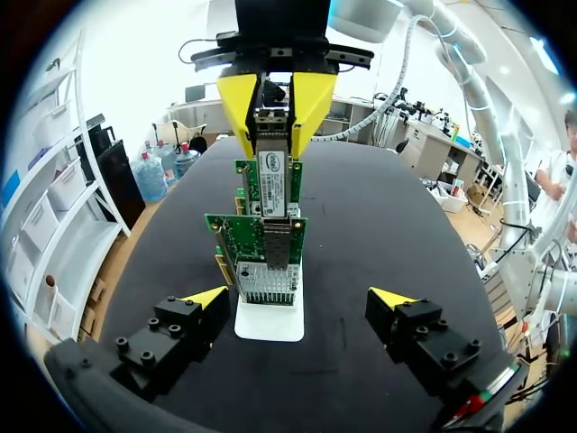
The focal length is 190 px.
the spot at [429, 194] or the spot at [160, 283] nearer to camera The spot at [160, 283] sits closer.
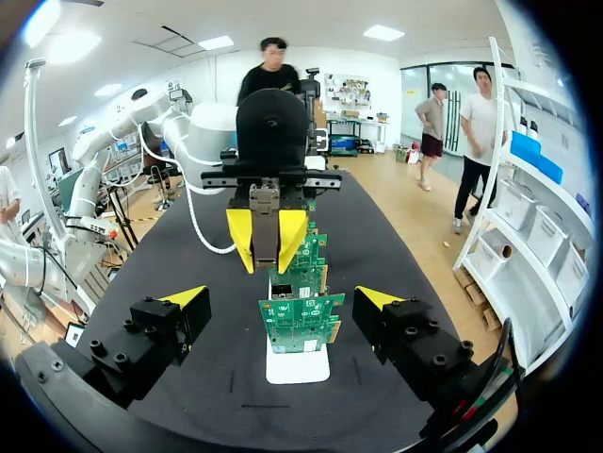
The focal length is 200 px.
the spot at [366, 194] or the spot at [417, 202] nearer to camera The spot at [366, 194] sits closer.
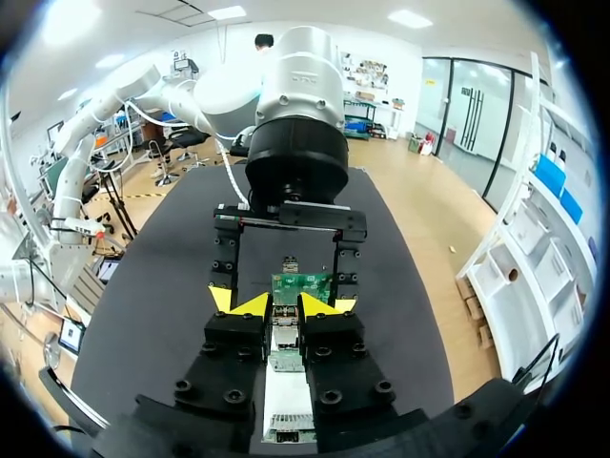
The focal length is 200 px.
the spot at [386, 75] or the spot at [271, 239] nearer to camera The spot at [271, 239] sits closer.
